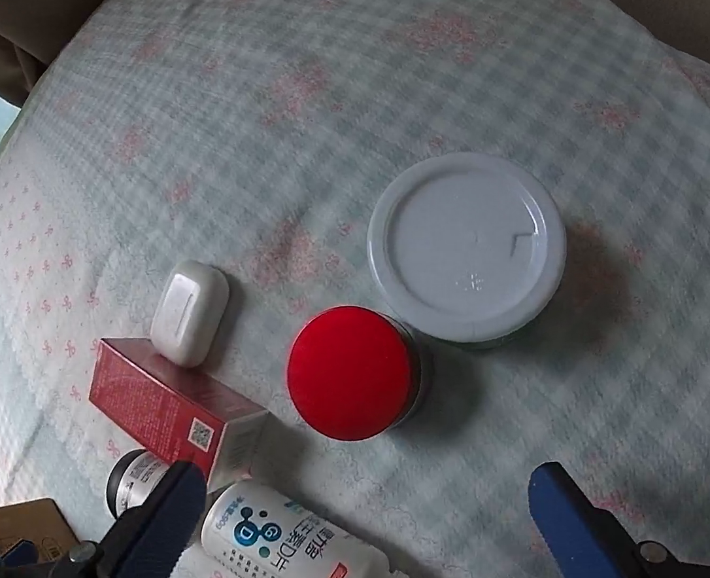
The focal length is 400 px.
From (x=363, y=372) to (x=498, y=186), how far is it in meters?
0.083

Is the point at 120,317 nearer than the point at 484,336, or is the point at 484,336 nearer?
the point at 484,336

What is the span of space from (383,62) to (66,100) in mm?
398

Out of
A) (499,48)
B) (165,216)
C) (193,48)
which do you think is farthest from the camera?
(193,48)

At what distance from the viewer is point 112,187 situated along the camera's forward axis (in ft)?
0.903

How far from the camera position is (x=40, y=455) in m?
0.266

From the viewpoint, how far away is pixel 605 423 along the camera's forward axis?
0.463ft

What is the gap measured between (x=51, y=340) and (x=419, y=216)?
0.323 m

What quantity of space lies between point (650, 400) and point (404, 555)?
5.39 inches

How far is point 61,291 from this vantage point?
0.279 m

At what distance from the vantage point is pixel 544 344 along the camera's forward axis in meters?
0.159

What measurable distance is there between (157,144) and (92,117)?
0.467ft

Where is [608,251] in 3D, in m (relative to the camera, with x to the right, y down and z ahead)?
(0.114, -0.022, 0.156)

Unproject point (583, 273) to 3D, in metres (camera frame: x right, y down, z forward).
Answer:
(0.101, -0.010, 0.159)

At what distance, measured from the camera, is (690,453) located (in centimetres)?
12.1

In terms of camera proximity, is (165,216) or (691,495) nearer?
(691,495)

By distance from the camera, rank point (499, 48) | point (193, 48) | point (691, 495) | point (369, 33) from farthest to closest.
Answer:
point (193, 48) > point (369, 33) > point (499, 48) > point (691, 495)

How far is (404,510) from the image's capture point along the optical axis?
16.7cm

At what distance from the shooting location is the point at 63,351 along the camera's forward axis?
26.7 cm

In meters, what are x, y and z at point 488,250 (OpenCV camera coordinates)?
(0.044, -0.014, 0.128)

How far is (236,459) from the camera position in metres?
0.185

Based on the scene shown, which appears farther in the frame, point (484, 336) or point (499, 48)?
point (499, 48)

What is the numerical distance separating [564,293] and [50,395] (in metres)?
0.384
